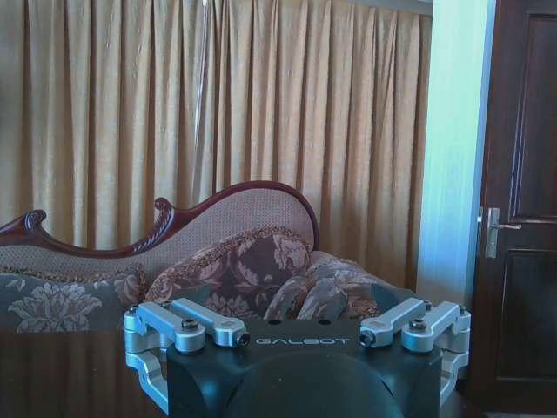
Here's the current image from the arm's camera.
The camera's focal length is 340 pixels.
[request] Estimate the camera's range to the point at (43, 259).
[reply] It's 152.0 cm away.
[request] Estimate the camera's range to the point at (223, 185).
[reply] It's 227.2 cm away.
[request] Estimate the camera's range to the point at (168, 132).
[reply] It's 214.7 cm away.
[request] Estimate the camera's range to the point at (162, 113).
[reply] It's 214.3 cm away.
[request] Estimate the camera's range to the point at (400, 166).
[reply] It's 253.4 cm away.
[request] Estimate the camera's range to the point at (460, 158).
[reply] It's 180.3 cm away.
